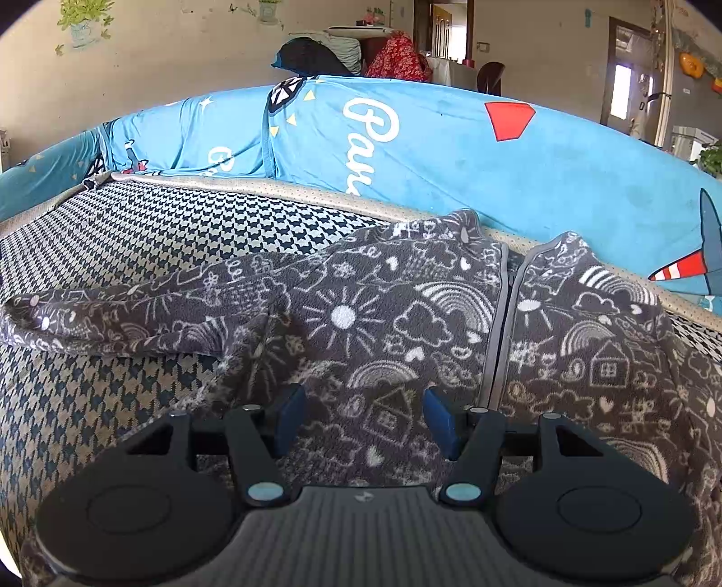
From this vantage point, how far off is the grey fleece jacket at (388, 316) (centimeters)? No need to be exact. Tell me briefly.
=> Roughly 24 cm from the viewpoint.
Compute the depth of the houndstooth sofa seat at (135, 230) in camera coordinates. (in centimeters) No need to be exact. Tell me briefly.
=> Looks like 41 cm.
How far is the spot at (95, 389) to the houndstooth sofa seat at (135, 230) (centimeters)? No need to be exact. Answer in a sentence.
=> It comes to 31 cm.
